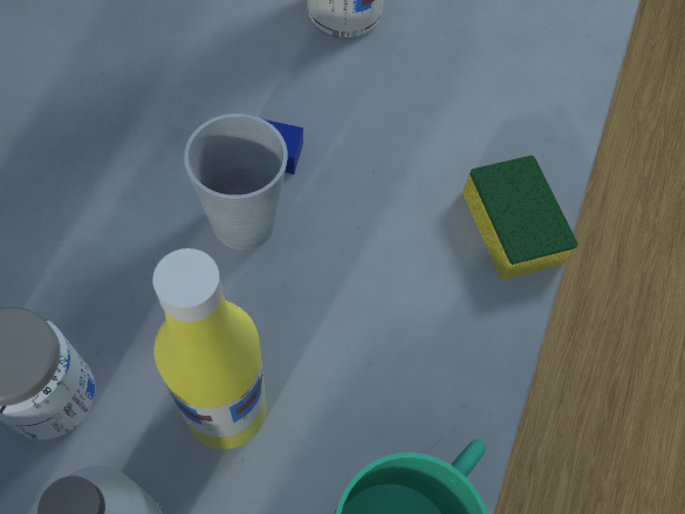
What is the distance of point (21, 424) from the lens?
469 millimetres

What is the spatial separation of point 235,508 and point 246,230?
0.204 meters

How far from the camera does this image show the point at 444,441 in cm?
53.3

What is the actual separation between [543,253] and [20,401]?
1.284 ft

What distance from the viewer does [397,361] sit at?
22.02 inches

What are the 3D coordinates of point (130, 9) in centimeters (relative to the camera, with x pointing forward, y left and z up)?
(70.4, 20.8, 24.3)

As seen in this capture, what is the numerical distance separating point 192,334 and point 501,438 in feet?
0.936

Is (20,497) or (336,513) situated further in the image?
(20,497)

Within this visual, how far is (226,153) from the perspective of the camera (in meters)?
0.562

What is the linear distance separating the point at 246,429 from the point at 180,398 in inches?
3.54

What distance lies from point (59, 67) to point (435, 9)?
371 millimetres

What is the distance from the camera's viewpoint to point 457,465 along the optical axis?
17.41 inches

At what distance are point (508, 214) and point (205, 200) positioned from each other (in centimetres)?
24.3

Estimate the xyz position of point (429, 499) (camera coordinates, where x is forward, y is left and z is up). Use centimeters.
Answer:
(51.0, -6.2, -17.2)

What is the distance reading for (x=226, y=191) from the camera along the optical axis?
59.7 cm

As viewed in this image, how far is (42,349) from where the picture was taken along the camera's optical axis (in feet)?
1.451

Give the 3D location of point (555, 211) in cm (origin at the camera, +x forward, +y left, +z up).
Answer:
(58.8, -17.4, 3.7)

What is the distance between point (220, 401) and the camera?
0.409 metres

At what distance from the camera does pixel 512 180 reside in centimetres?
59.9
